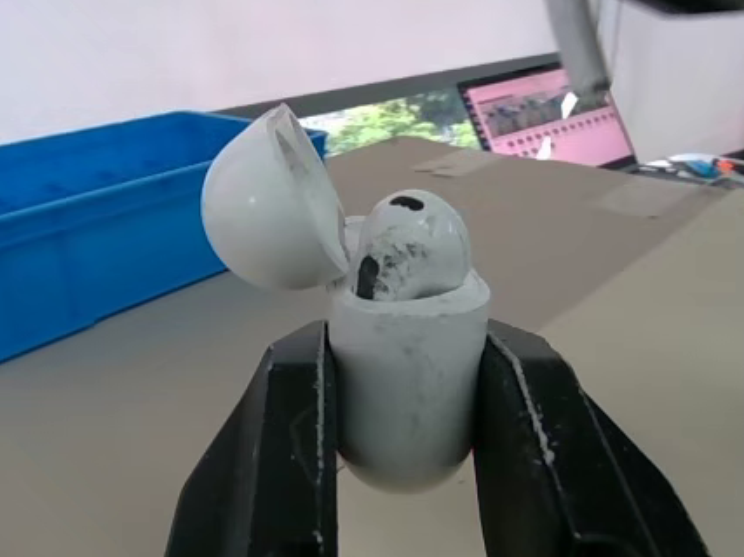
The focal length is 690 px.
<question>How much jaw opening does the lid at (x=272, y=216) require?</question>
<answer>Close to 0.7 in.</answer>
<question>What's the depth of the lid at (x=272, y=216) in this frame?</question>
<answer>Somewhere near 3.2 in.</answer>
